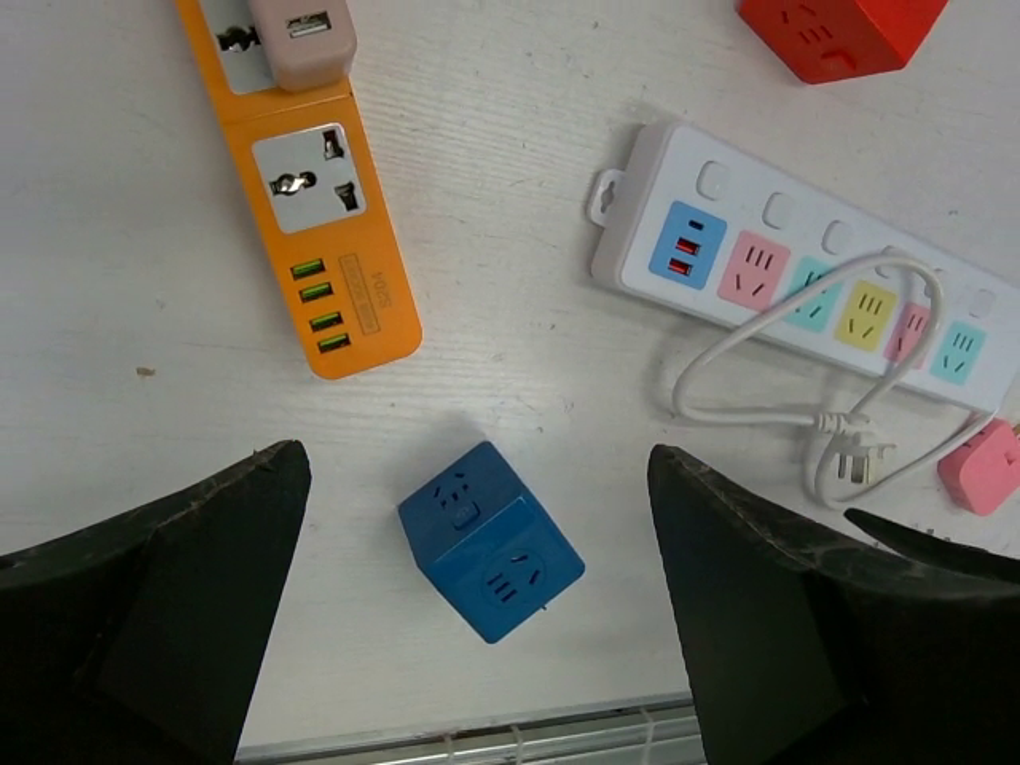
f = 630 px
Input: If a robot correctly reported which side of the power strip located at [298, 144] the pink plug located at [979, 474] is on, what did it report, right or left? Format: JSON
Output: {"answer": "right"}
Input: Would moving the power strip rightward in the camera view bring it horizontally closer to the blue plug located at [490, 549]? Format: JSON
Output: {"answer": "yes"}
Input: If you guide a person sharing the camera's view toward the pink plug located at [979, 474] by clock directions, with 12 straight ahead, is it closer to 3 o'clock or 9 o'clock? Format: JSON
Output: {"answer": "3 o'clock"}
